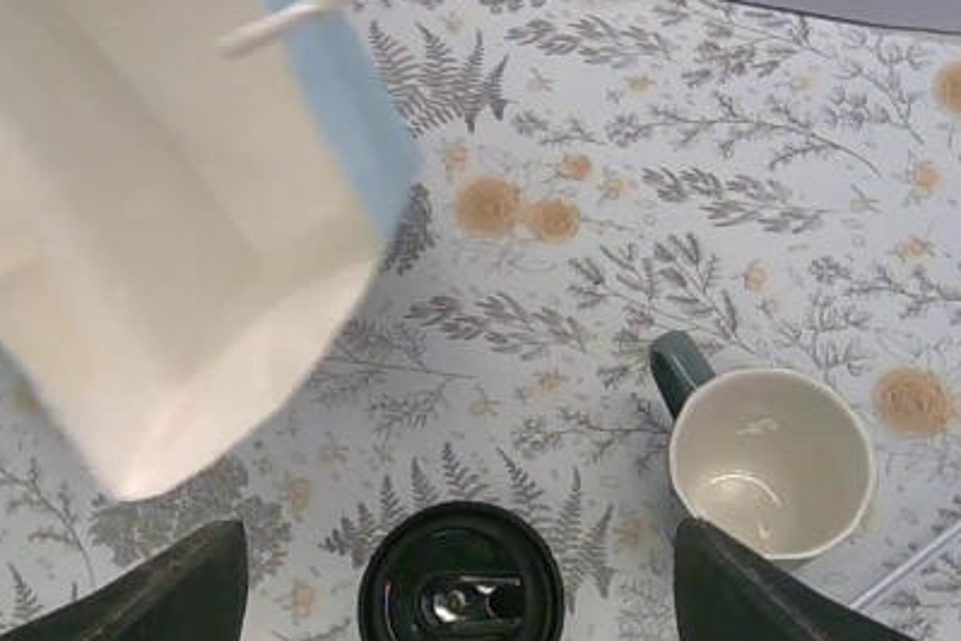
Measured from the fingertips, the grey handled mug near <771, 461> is 29.9 cm away.
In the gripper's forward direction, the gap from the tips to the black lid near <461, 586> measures 12.0 cm.
